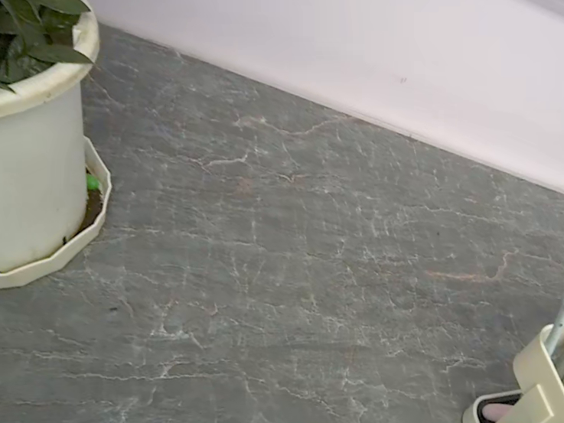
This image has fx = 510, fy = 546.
true distance the surface at (33, 115) to the surface at (166, 5) = 33.5 cm
the surface at (166, 5) distance from lens = 62.4 cm
closer: the surface at (324, 74) or the surface at (255, 214) = the surface at (255, 214)
dist the surface at (122, 238) to the surface at (235, 183) = 10.9 cm
front-most of the surface at (99, 142), the surface at (33, 115) = the surface at (33, 115)
viewer distance to the surface at (235, 183) = 49.1 cm
point-to-point distance the surface at (255, 214)–the surface at (324, 74) = 22.3 cm
camera range to the surface at (122, 238) = 43.0 cm
